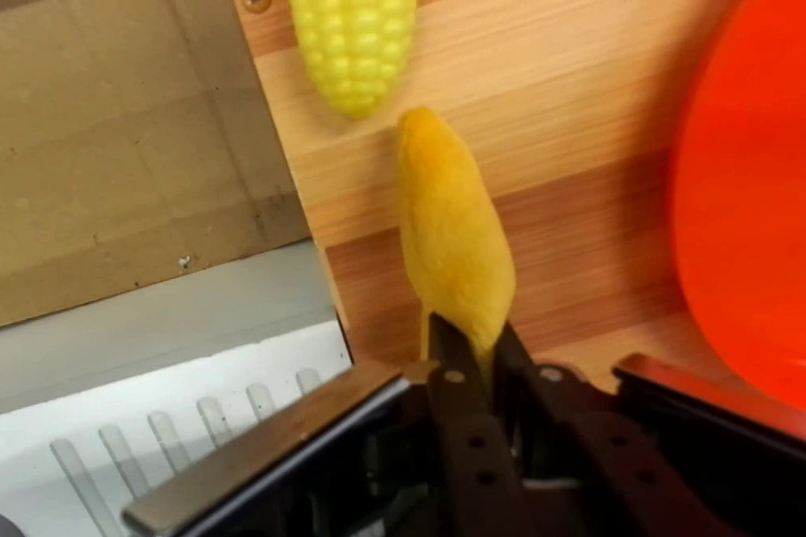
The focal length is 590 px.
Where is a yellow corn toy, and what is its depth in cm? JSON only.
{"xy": [353, 33], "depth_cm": 14.3}
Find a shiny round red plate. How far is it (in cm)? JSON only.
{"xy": [779, 196], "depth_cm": 19.0}
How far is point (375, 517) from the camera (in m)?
0.119
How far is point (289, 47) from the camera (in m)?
0.168
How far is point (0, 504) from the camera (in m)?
0.218
